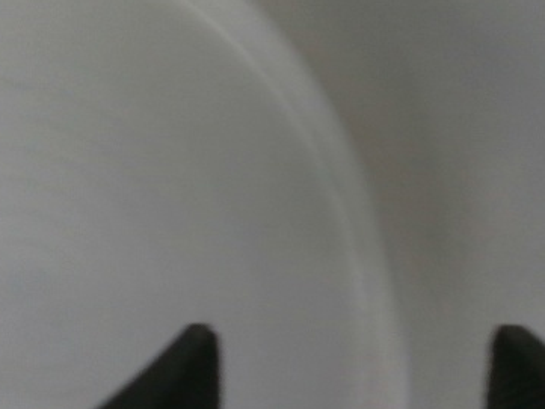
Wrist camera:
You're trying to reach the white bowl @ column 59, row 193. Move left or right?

Left.

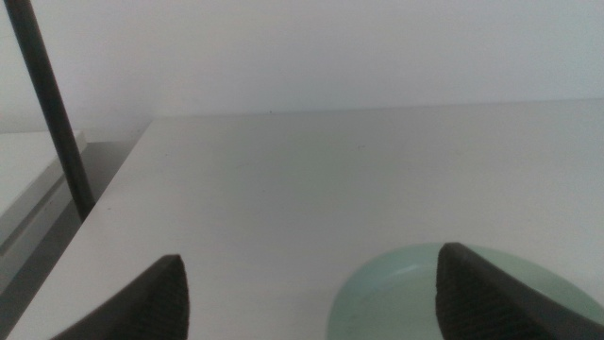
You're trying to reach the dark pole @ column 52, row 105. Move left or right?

Left.

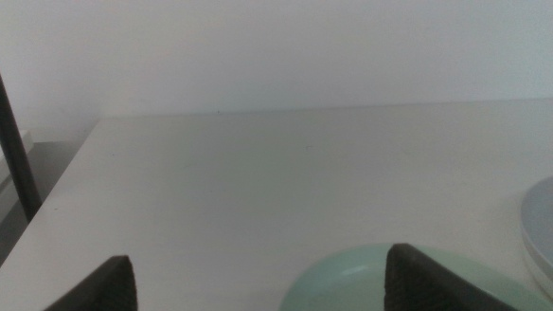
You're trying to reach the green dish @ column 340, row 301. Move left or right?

Right.

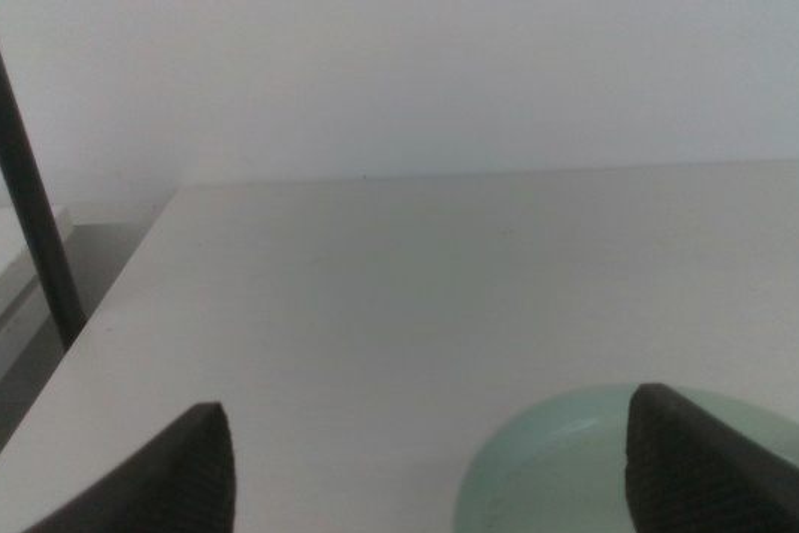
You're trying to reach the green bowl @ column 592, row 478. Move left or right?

Right.

